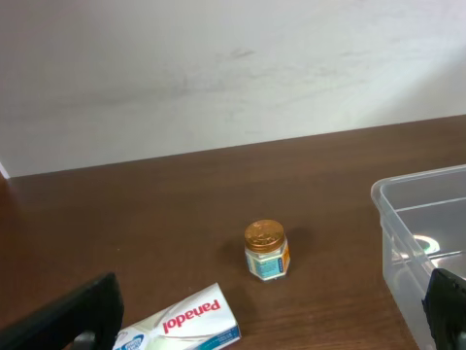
Increasing the gripper's distance from the box at (194, 325) requires a lateral move to the right.
To reach the box at (194, 325), the jar would have to move horizontally in the image, toward the left.
the on-screen vertical direction for getting the jar to the box at (194, 325) is down
